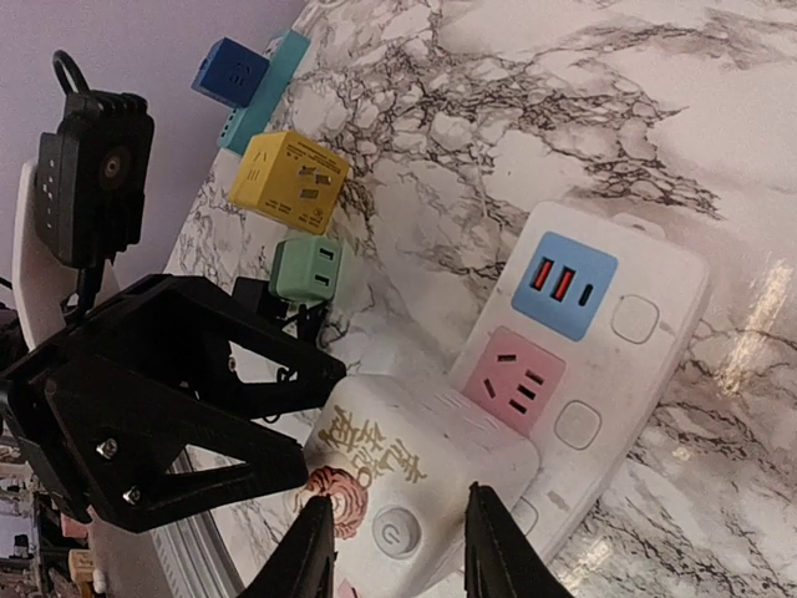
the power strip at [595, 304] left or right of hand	right
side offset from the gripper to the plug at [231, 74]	left 163mm
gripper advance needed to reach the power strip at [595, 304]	64mm
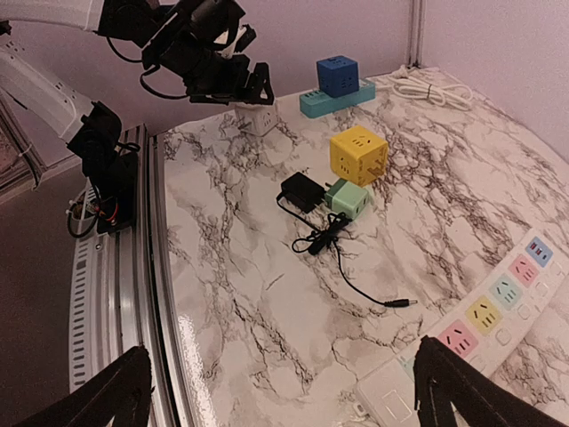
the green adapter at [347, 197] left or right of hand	right
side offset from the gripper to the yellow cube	right 106mm
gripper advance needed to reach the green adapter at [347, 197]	284mm
